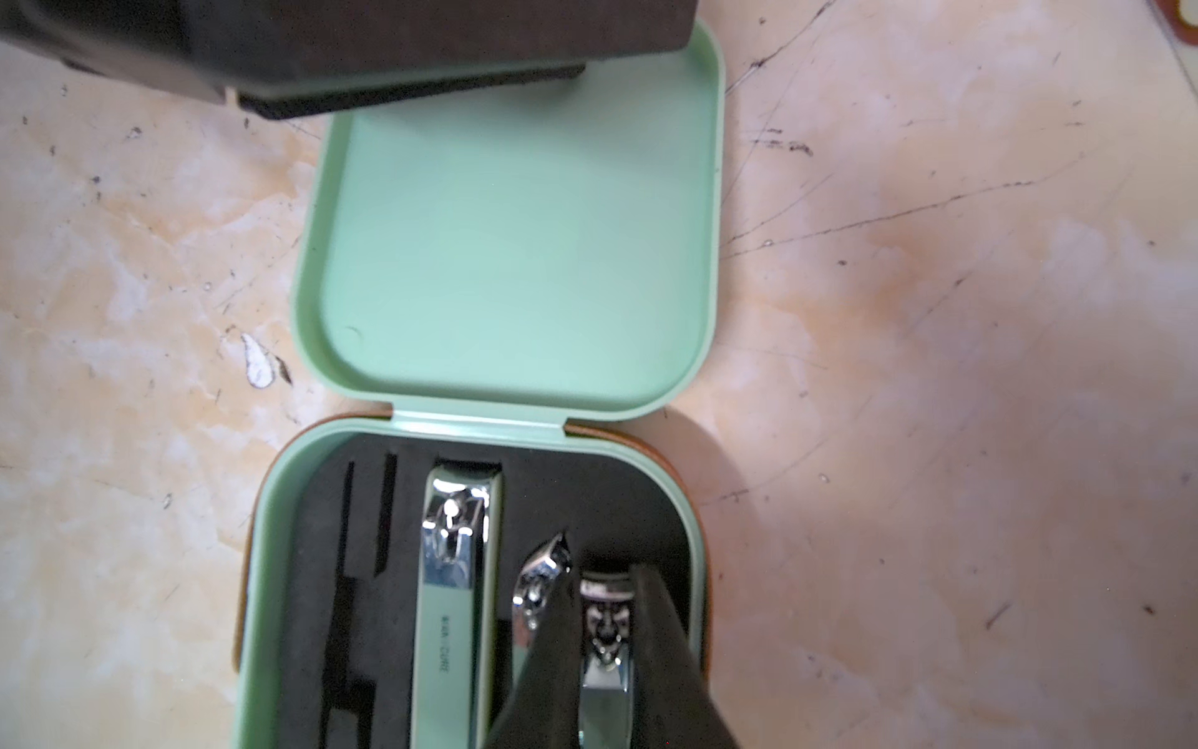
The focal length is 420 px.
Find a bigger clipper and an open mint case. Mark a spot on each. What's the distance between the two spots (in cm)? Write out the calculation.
Bigger clipper: at (457, 583), depth ≈ 10.3 cm
Open mint case: at (260, 648), depth ≈ 10.2 cm
Difference in the image plane ≈ 5.0 cm
Depth difference = 10.3 − 10.2 = 0.1 cm
Total distance = √(difference in the image plane² + depth difference²) = √(5.0² + 0.1²) = 5.0 cm
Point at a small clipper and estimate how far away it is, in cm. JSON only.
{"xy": [606, 680], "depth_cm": 10.3}
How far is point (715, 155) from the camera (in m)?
0.113
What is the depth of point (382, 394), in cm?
10.7
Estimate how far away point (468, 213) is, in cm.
11.4
